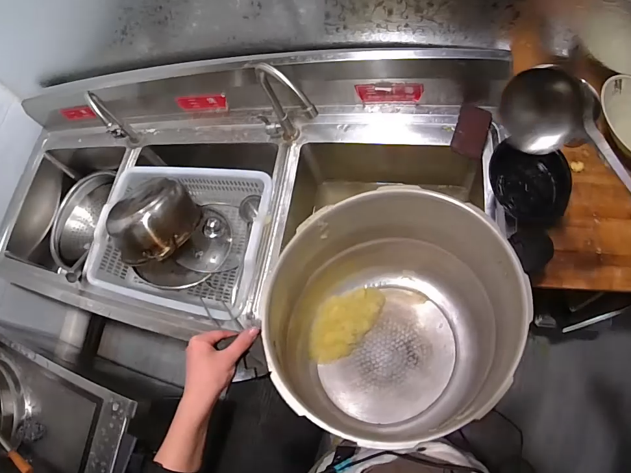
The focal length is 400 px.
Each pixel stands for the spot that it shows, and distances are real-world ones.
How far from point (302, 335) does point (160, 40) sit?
2.526 ft

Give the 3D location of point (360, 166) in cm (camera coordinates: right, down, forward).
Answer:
(10.9, -16.0, 92.3)

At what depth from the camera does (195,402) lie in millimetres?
414

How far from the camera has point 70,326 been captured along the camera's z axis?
142.9cm

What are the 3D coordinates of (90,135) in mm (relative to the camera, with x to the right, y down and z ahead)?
(-691, -312, 1070)

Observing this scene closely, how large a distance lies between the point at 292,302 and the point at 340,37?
52.5cm

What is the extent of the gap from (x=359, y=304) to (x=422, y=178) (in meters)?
0.388

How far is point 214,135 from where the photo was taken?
93.8 cm

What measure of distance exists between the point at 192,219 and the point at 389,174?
0.476m

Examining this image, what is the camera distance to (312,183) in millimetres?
1026

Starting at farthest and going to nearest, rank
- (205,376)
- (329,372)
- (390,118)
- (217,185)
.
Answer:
(217,185) > (390,118) > (329,372) > (205,376)

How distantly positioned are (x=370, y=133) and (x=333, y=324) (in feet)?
1.335

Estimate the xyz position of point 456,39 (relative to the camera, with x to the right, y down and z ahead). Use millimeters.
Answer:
(299, -361, 678)

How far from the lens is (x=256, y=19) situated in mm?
797

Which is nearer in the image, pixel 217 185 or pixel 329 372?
pixel 329 372

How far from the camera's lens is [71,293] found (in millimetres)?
858

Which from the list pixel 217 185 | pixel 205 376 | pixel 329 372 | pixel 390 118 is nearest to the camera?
pixel 205 376

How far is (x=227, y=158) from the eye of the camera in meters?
0.919

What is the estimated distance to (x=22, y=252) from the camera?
47.38 inches

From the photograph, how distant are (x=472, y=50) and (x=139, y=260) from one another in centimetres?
84.0

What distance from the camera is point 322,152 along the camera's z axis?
906mm

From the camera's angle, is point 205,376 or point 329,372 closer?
point 205,376
